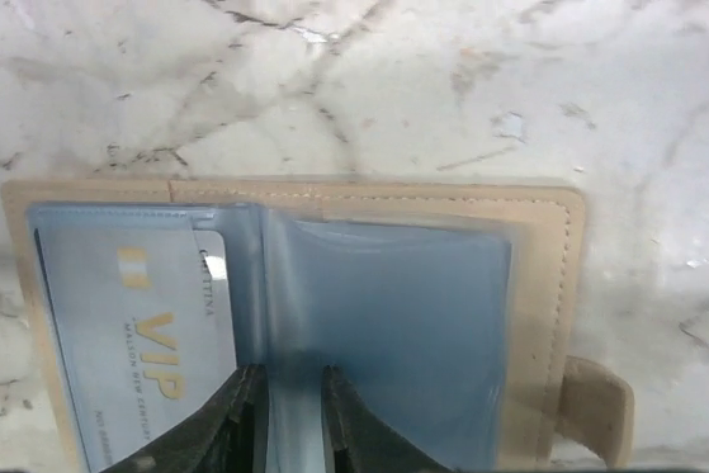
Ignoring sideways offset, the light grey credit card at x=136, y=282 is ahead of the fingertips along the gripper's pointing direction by 26 millimetres.
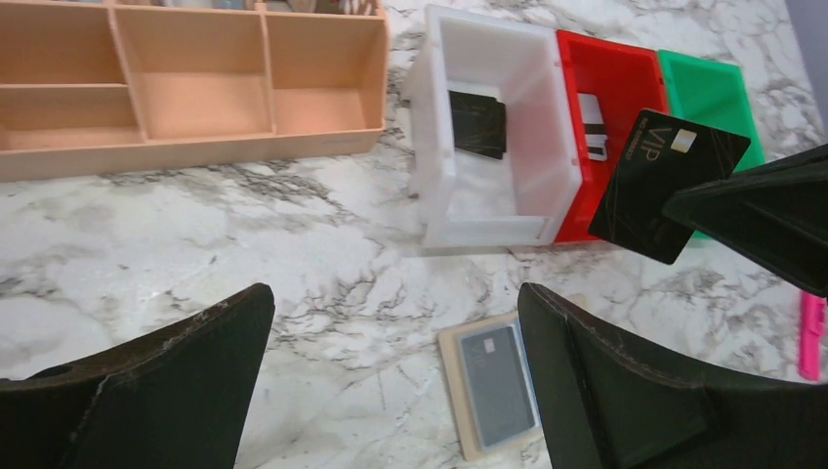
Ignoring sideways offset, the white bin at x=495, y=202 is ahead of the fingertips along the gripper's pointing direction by 197 millimetres.
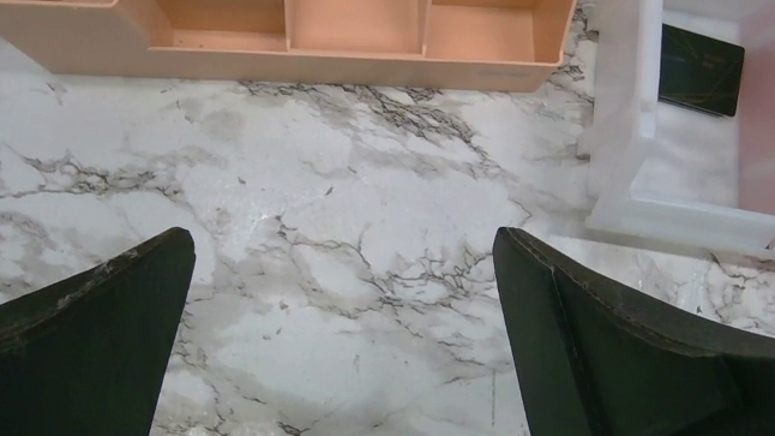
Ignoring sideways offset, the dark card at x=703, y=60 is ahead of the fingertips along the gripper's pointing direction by 201 millimetres.
